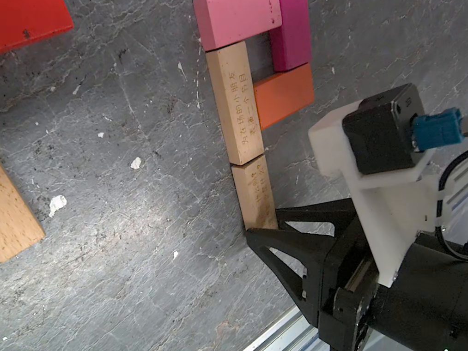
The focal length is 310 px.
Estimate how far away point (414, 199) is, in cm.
16.3
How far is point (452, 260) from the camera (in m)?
0.173
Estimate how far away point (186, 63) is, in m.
0.202
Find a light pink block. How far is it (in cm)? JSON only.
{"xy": [237, 12], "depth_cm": 19.6}
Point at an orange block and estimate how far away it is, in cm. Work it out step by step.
Pixel: (283, 93)
Edge pixels: (275, 74), (293, 113)
Apparent span = sqrt((293 - 275)**2 + (113 - 74)**2) = 43 px
Physical span ~ 3.1 cm
Depth = focal length * physical span / apparent span = 310 * 3.1 / 43 = 22.3 cm
